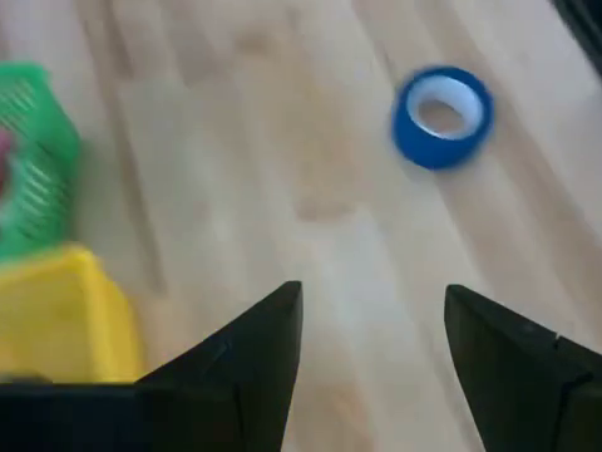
[INFO] the blue roll at (442, 116) left/right from fingers (cm; use signs: + is right): 6.1
[INFO] the blue roll at (442, 116) depth (from camera) (cm): 27.6
